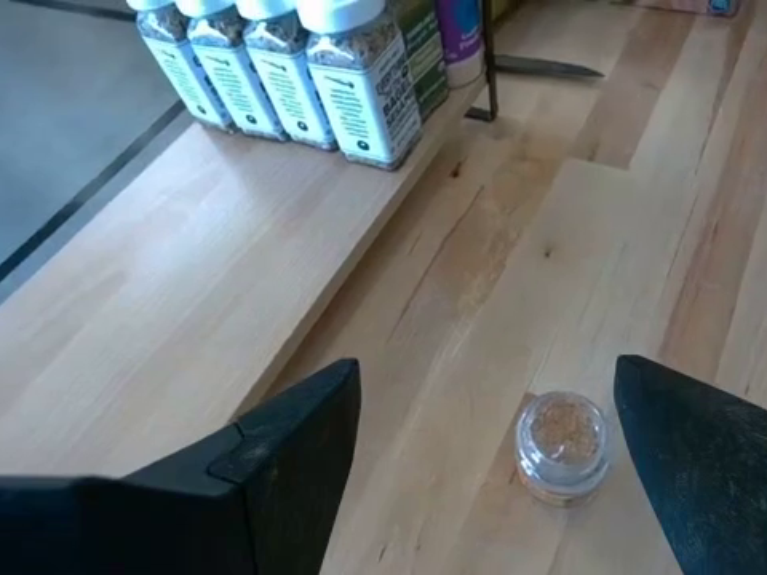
fingertip advance needed to reach the white-lidded jar located at x=256, y=114 (inches):
10.5
the white-lidded jar located at x=256, y=114 lateral position vs fingertips (inches):
5.1 left
